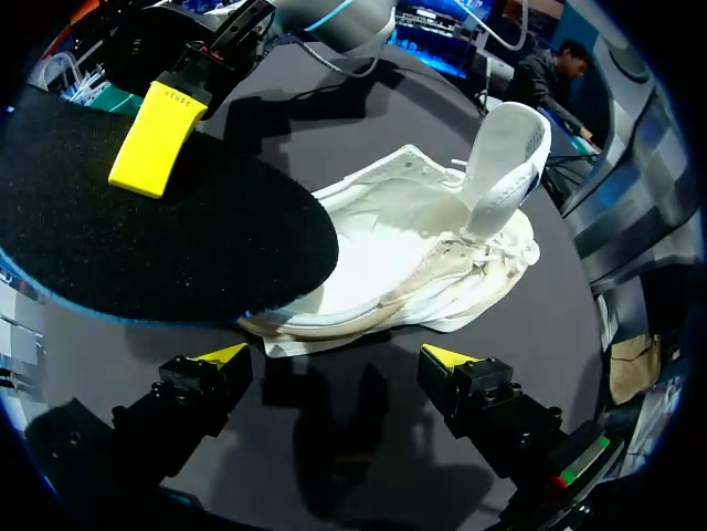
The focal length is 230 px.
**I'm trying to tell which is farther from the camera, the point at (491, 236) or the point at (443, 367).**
point at (491, 236)

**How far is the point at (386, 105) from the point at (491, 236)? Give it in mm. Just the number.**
344

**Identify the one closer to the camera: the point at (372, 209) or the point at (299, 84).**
point at (372, 209)

